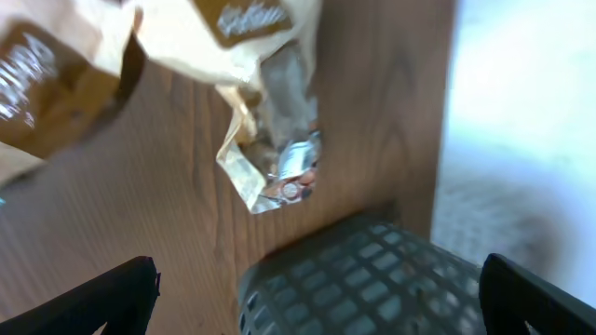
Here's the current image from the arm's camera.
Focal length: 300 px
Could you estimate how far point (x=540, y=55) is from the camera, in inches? Approx. 12.1 in.
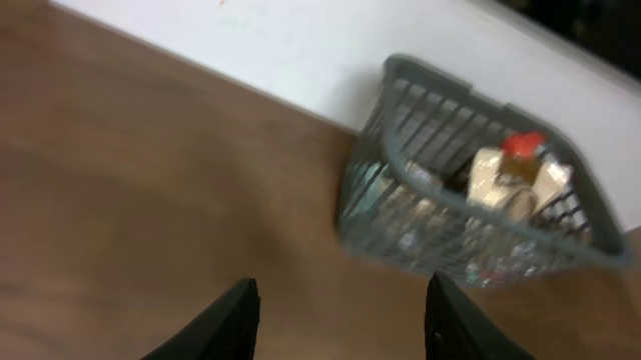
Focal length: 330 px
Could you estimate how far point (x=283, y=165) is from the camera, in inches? Approx. 26.9 in.
